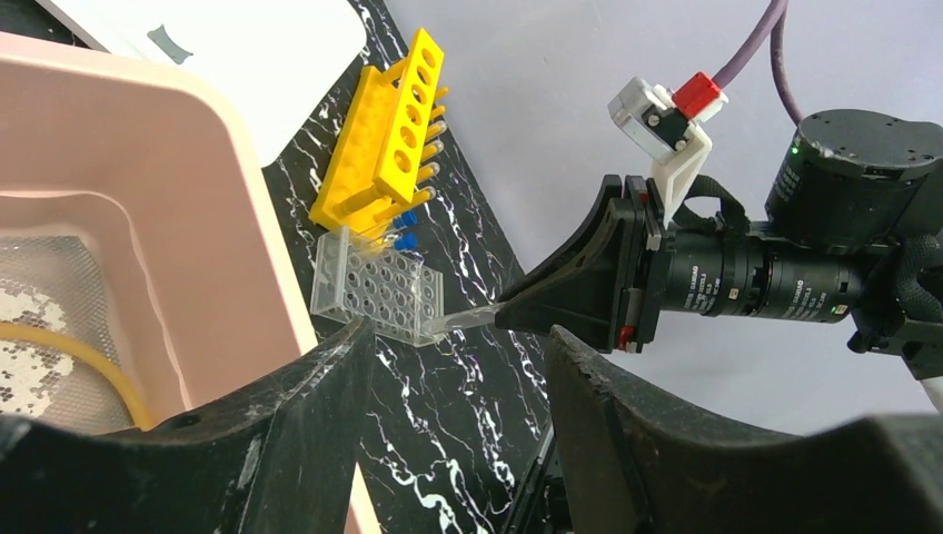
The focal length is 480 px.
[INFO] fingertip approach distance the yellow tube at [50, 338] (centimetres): 5
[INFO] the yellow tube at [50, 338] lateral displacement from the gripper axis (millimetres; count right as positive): -210
